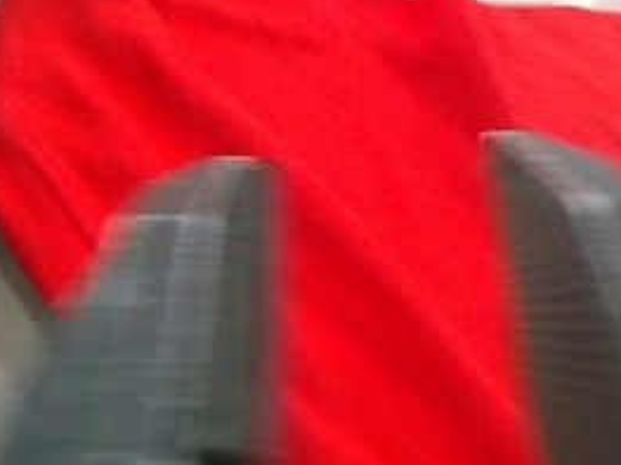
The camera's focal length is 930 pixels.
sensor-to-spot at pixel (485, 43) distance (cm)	29.5
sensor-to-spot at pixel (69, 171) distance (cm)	18.4
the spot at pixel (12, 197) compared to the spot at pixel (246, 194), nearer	spot at pixel (246, 194)
